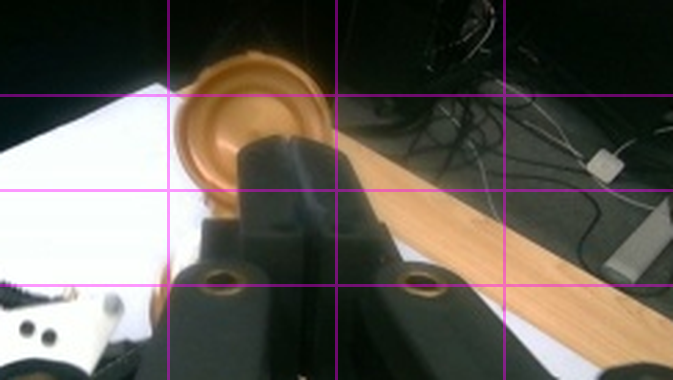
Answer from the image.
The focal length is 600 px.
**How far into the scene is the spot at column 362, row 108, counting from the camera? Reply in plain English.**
That's 5.8 ft.

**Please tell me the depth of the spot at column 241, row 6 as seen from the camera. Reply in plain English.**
Approximately 4.5 ft.

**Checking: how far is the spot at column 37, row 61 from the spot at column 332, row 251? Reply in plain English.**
roughly 3.4 ft

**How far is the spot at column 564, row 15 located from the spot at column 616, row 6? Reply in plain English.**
Approximately 0.6 ft.

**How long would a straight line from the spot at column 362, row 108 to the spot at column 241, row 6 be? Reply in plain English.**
I get 1.7 ft.

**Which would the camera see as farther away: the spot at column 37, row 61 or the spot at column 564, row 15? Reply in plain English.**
The more distant is the spot at column 564, row 15.

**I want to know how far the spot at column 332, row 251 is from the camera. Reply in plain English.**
Somewhere near 0.3 ft.

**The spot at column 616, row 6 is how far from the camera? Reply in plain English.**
It's roughly 5.7 ft from the lens.

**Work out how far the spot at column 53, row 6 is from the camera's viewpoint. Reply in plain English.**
Looks like 3.1 ft.

